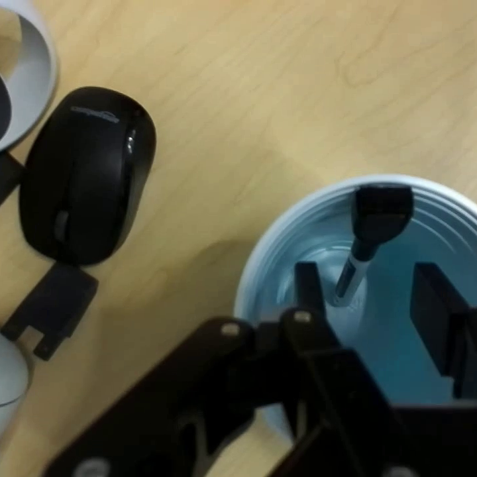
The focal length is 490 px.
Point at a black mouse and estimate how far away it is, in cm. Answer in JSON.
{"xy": [91, 156], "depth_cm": 24.8}
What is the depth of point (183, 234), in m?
0.276
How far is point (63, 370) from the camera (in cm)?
26.8
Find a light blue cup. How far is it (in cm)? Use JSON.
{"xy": [453, 237], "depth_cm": 17.5}
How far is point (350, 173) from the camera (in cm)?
28.0
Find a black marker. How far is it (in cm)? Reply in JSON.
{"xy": [382, 204], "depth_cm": 15.5}
